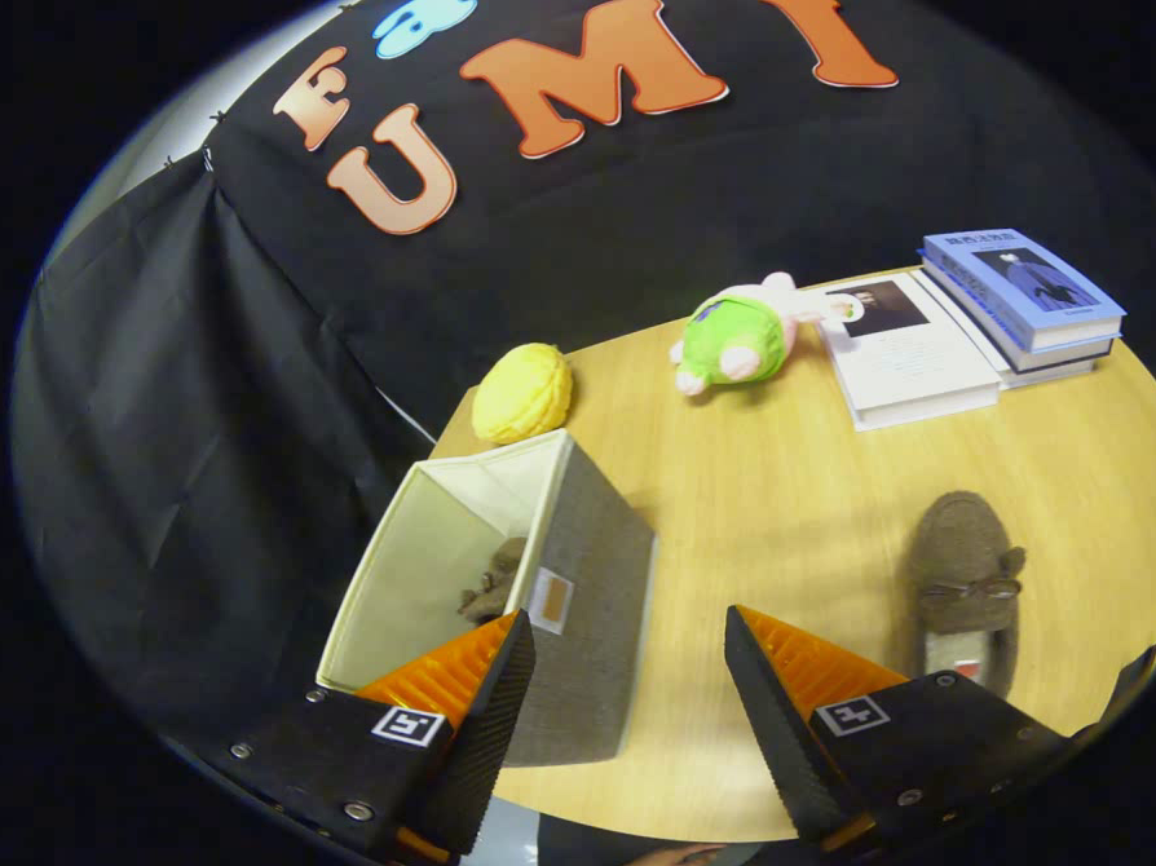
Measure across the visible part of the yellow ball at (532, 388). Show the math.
Physical size ≈ 14.1 cm
Edge pixels: (474, 406), (571, 378)
Size in the image = √((571 − 474)² + (406 − 378)²) = 101 px
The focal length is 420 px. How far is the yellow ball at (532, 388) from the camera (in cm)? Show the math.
Distance from the camera = focal length × physical size ÷ size in the image = 420 × 14.1 ÷ 101 = 58.6 cm
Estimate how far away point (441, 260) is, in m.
0.715
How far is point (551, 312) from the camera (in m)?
0.775
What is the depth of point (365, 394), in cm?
87.7
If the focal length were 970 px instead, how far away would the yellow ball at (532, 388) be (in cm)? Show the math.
Distance from the camera = focal length × physical size ÷ size in the image = 970 × 14.1 ÷ 101 = 135.4 cm
